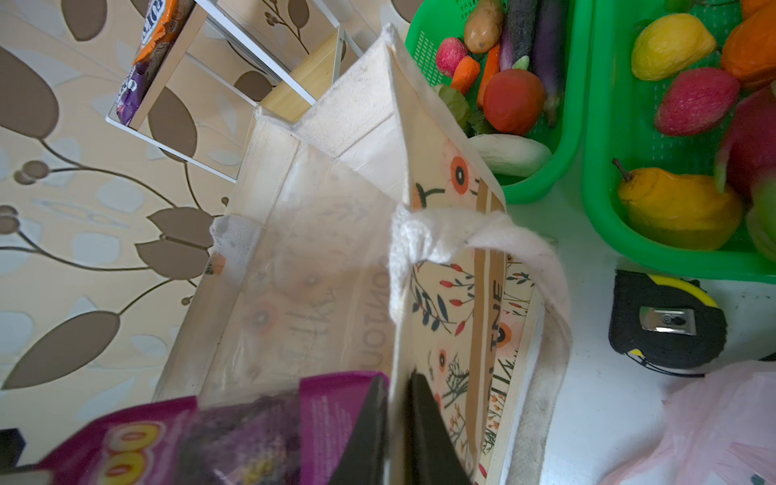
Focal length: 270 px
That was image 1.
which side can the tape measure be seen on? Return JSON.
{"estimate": "right"}
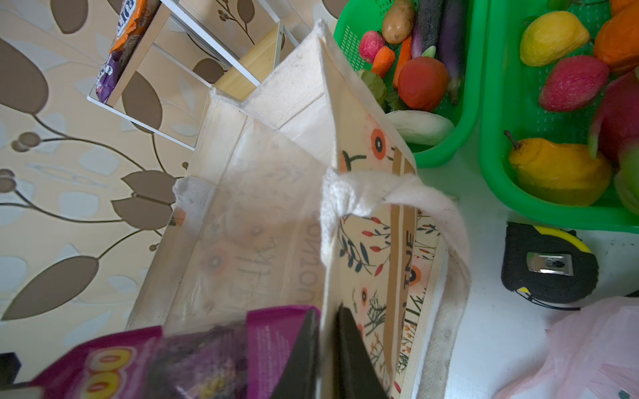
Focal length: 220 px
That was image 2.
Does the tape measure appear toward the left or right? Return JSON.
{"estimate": "right"}
